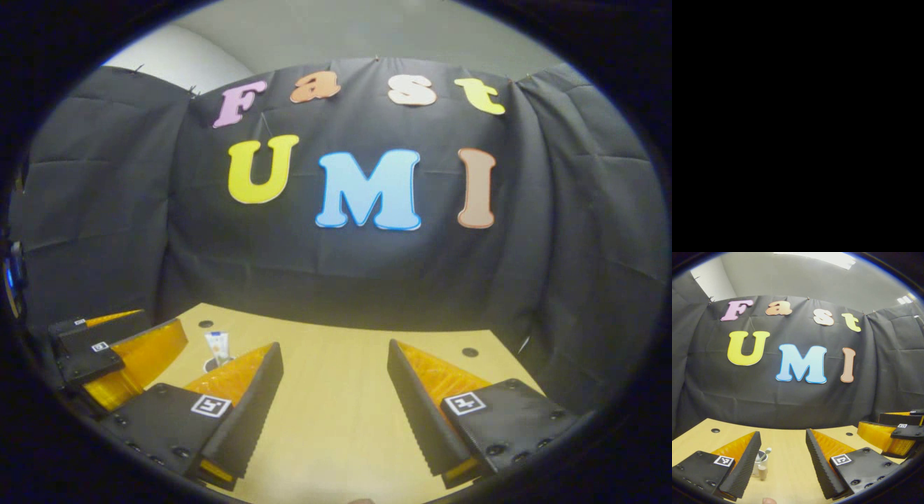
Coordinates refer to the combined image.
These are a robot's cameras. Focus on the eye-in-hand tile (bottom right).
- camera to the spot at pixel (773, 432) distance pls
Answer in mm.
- Approximately 702 mm.
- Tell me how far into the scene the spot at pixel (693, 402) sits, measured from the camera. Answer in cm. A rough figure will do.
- Approximately 70 cm.
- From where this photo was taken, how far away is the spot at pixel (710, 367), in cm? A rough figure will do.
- Approximately 78 cm.
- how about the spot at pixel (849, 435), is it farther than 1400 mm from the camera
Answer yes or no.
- No.
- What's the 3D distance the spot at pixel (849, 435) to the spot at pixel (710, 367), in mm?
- Approximately 1364 mm.
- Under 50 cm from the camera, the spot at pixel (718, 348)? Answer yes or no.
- No.
